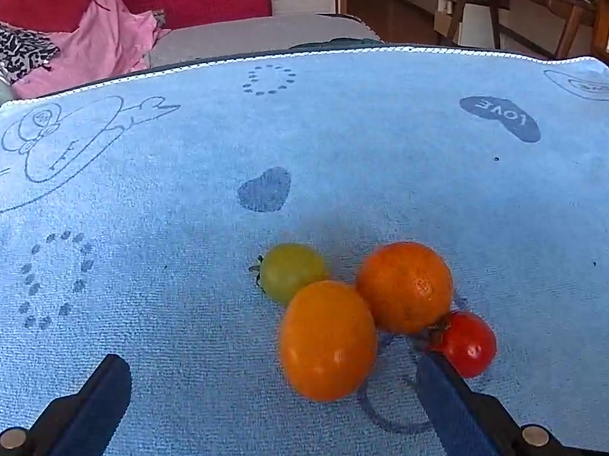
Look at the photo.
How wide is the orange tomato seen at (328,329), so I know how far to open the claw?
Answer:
3.5 centimetres
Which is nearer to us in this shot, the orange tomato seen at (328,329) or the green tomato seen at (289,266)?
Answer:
the orange tomato
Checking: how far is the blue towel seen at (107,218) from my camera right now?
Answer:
21.3 centimetres
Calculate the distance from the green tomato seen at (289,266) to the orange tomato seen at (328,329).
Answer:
3.6 centimetres
